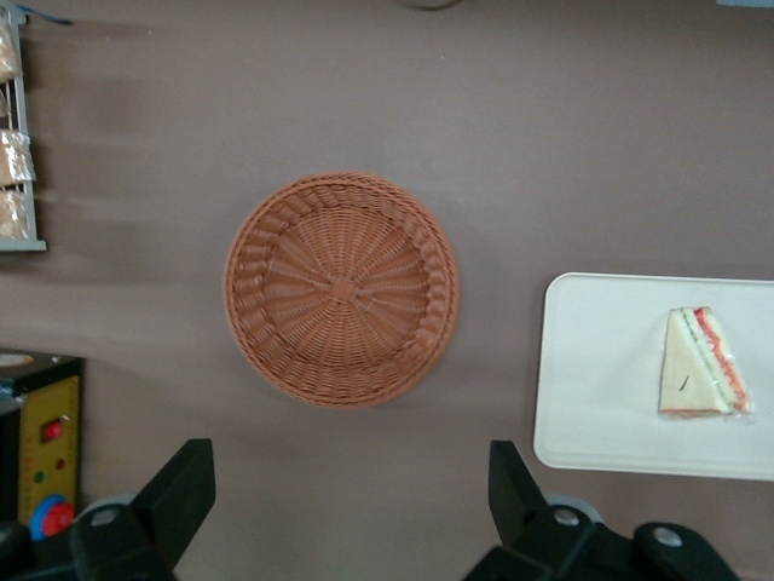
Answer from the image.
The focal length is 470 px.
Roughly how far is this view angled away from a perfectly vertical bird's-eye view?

6°.

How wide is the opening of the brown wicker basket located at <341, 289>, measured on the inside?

274mm.

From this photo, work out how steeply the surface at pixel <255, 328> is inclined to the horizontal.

55°.

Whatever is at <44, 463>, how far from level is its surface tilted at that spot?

89°.

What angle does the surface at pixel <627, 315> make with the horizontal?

1°.

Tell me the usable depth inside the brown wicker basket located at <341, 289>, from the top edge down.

45mm.

